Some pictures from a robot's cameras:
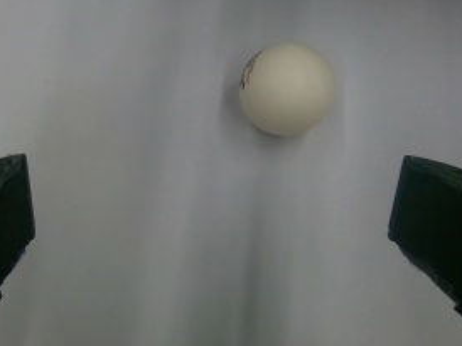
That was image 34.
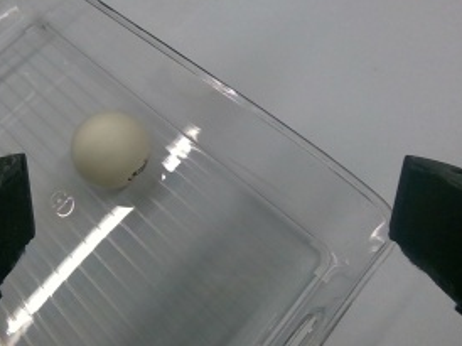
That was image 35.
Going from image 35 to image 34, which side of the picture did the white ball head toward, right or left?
right
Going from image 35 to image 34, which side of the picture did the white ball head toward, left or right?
right
